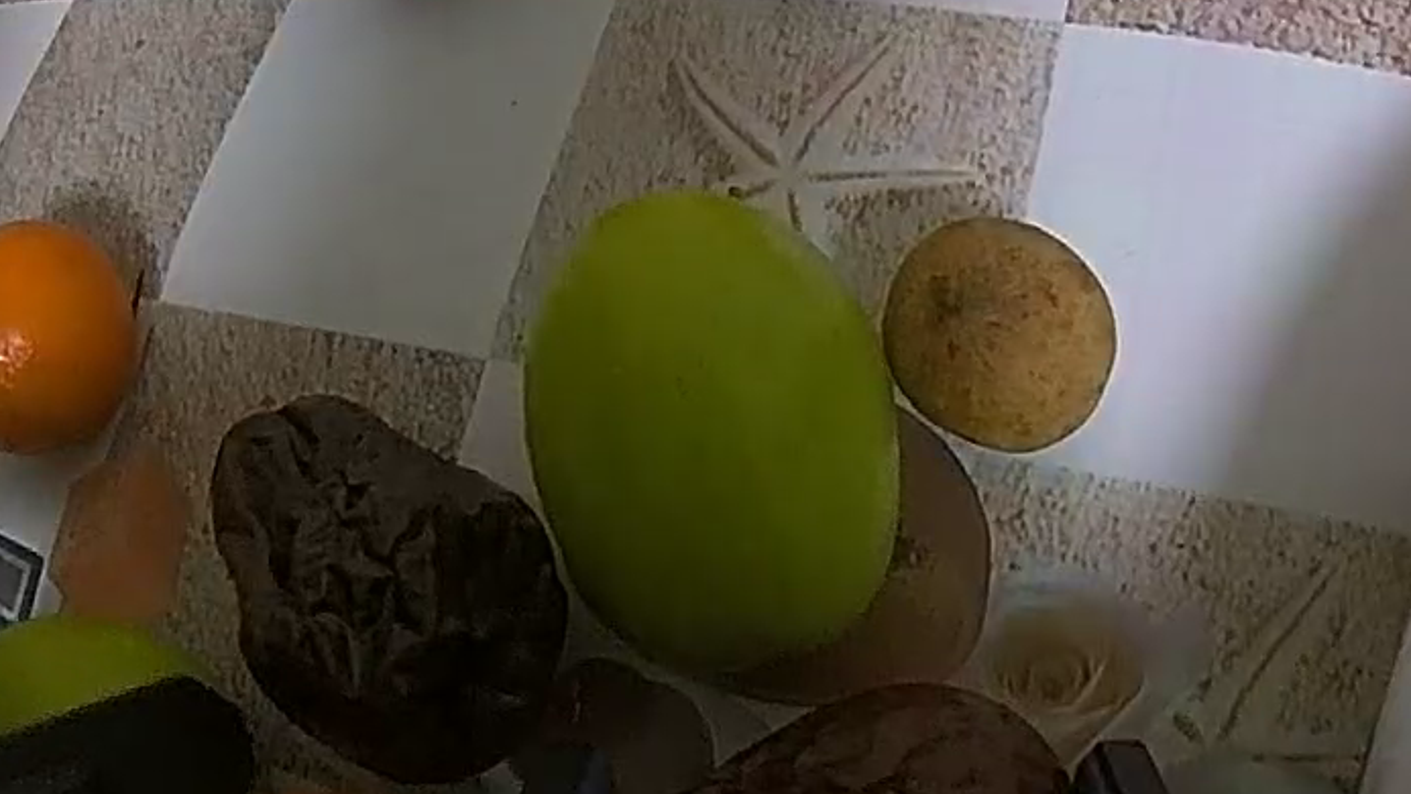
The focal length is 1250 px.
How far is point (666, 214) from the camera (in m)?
0.13
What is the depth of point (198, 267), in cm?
18.1
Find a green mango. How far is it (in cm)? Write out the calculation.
Pixel: (707, 393)
Opposite edges: (642, 197), (778, 654)
Size in the image = √((778 - 642)² + (654 - 197)²) = 477 px
True size ≈ 4.8 cm
Depth = focal length · true size / size in the image = 1250 · 4.8 / 477 = 12.6 cm
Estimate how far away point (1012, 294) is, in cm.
12.8
